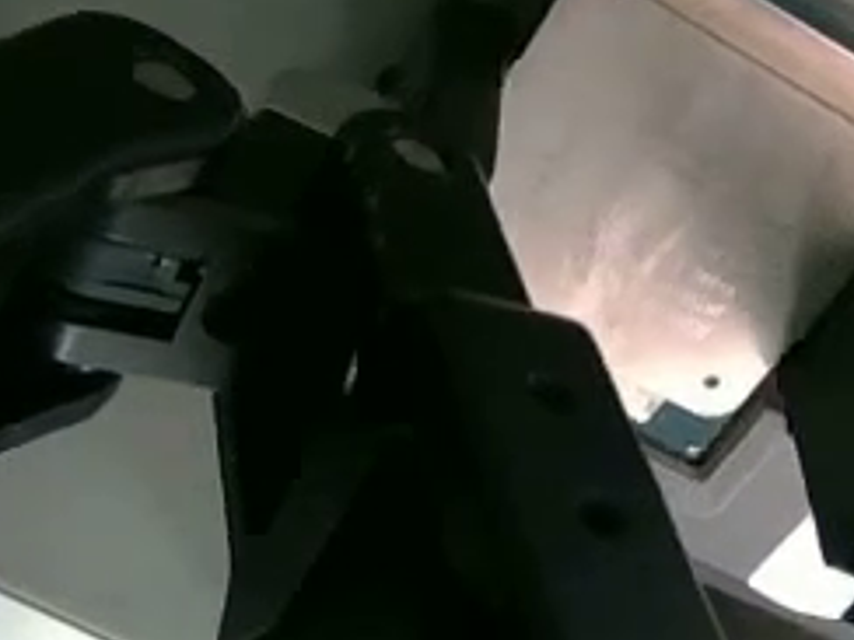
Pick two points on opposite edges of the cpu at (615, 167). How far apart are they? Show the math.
Real size ~ 4.2 cm
Endpoints: (505, 78), (807, 323)
Size in pixels = sqrt((807 - 505)**2 + (323 - 78)**2) = 389 px
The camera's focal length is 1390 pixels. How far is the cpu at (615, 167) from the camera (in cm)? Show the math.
Distance = focal length * real size / size in pixels = 1390 * 4.2 / 389 = 15.0 cm
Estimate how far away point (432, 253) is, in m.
0.100
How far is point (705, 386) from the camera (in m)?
0.152
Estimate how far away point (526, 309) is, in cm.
9.6
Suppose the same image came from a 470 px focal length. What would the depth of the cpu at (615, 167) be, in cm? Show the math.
Distance = focal length * real size / size in pixels = 470 * 4.2 / 389 = 5.1 cm
